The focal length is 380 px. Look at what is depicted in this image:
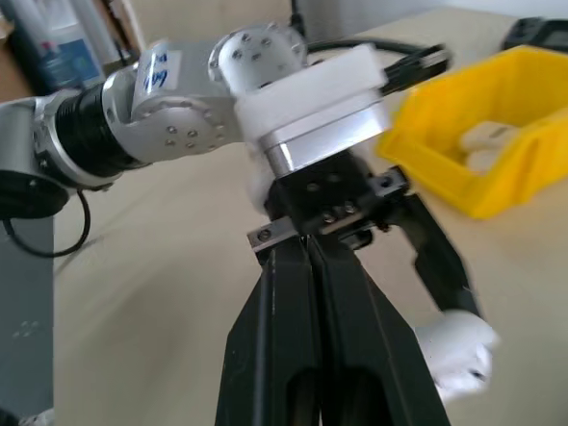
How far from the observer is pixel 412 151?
325 millimetres

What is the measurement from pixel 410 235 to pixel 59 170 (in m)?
0.224

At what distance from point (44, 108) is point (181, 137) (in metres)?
0.099

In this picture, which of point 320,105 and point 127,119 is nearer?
point 320,105

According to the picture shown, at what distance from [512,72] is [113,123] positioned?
379mm

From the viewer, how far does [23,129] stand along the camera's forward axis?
0.245m

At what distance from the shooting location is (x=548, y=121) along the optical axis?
262mm

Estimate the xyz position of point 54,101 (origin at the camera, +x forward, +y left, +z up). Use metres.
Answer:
(0.249, 0.152, 0.074)

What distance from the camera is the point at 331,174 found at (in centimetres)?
14.8

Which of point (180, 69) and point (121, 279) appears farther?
point (121, 279)

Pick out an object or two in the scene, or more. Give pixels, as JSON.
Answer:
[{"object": "held case", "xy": [455, 354]}]

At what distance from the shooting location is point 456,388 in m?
0.144

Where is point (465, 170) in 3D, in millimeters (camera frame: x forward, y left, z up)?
(290, -140, 33)

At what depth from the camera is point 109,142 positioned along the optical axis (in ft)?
0.780

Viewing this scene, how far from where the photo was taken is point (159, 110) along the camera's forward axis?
213mm

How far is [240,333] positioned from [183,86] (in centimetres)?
17.5

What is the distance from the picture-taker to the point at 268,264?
0.248ft

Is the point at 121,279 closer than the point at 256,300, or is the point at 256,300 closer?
the point at 256,300
